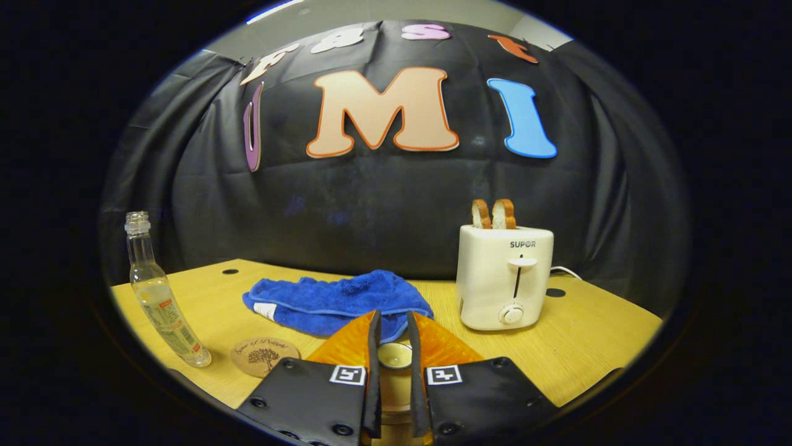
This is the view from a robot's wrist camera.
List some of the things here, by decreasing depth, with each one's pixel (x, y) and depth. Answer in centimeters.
- colorful letter cutout: [252, 148], 45.4 cm
- colorful letter cutout: [416, 92], 39.3 cm
- colorful letter cutout: [528, 137], 37.5 cm
- bread slice: [503, 209], 31.1 cm
- bread slice: [481, 219], 30.6 cm
- blue towel: [309, 305], 27.7 cm
- white toaster: [503, 275], 22.1 cm

